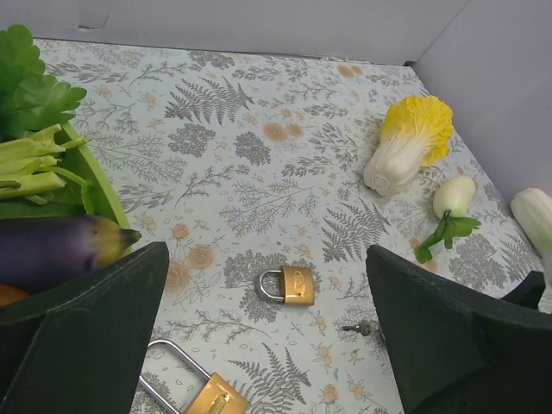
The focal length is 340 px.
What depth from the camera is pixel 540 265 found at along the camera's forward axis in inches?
26.13

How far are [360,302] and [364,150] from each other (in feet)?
0.947

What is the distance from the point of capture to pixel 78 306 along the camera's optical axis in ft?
0.265

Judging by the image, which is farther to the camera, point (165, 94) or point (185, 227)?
point (165, 94)

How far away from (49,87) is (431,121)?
21.38 inches

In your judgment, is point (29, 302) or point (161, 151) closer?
point (29, 302)

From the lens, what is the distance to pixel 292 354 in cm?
38.2

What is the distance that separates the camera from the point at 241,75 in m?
0.583

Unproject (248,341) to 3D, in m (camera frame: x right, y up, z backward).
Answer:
(-0.022, -0.144, -0.369)

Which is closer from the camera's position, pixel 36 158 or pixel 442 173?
pixel 36 158

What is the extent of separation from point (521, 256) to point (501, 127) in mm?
291

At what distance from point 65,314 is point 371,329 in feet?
1.397

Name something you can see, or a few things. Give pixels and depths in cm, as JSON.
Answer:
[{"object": "eggplant", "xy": [52, 250], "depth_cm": 23.9}, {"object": "key", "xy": [362, 328], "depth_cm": 43.4}]

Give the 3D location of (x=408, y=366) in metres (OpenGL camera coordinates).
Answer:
(0.043, -0.049, -0.104)

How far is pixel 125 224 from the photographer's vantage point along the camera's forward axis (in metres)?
0.296

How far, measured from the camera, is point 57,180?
287 mm

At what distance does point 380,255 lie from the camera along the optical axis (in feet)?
0.428

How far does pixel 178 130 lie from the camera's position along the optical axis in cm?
47.0
